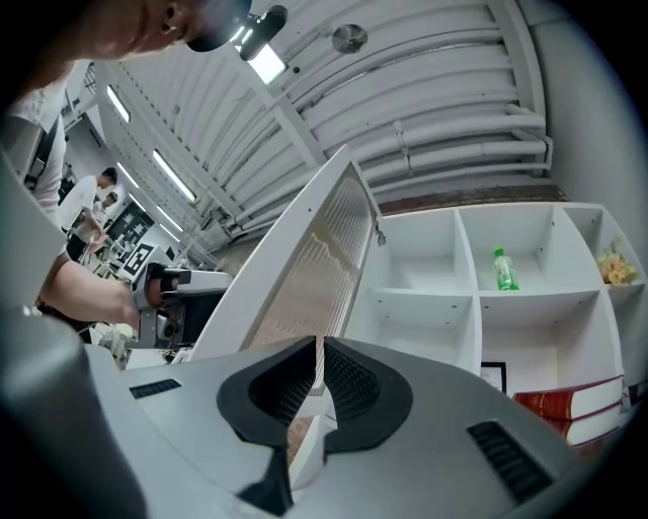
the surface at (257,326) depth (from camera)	17.5 cm
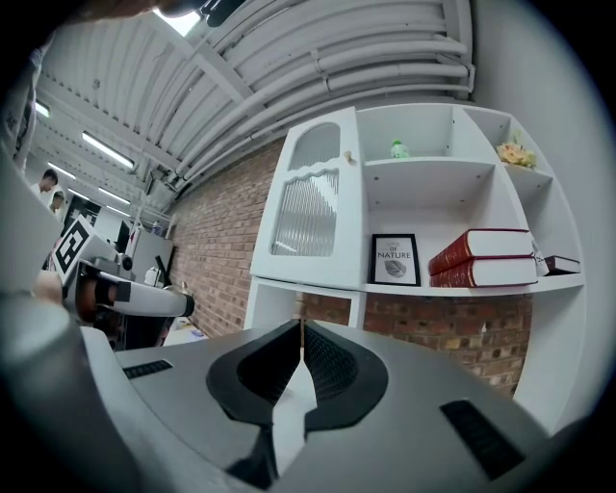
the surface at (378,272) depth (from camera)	43.3 cm
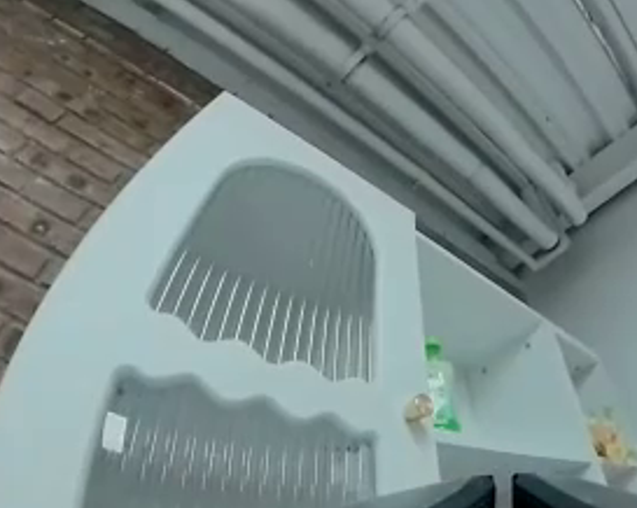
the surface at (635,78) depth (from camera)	102.3 cm
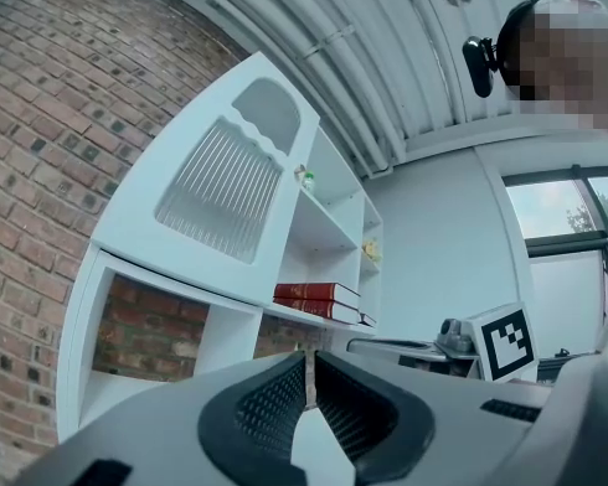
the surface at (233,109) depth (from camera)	34.4 cm
